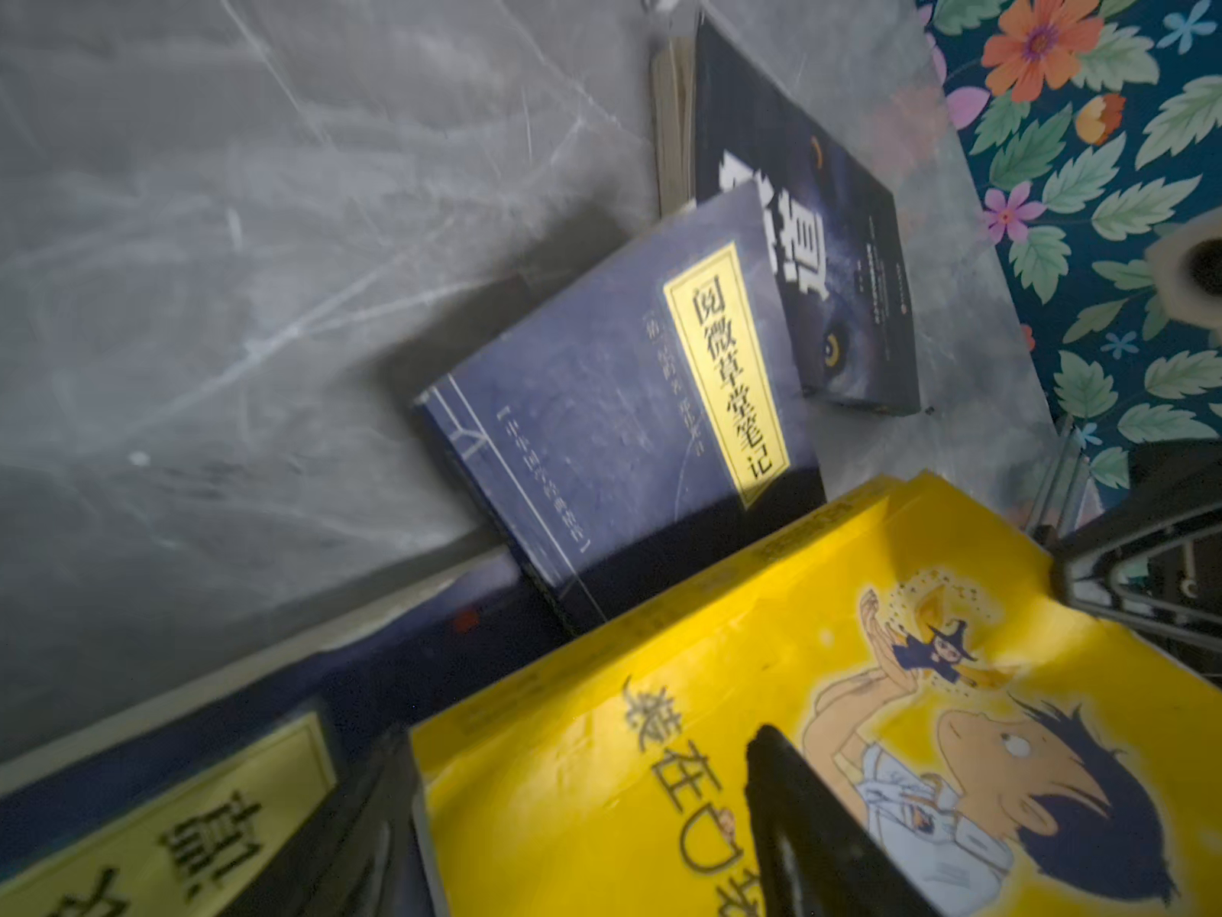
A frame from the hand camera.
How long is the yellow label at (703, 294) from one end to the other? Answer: 86 mm
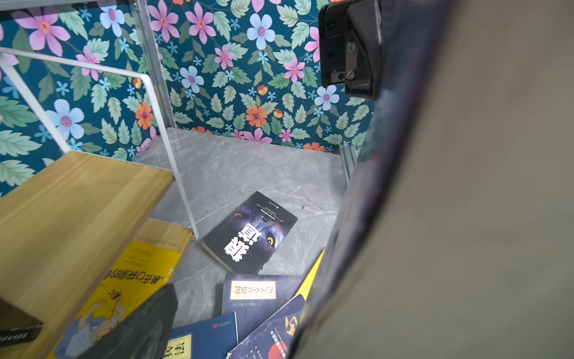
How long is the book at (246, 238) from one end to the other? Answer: 209 mm
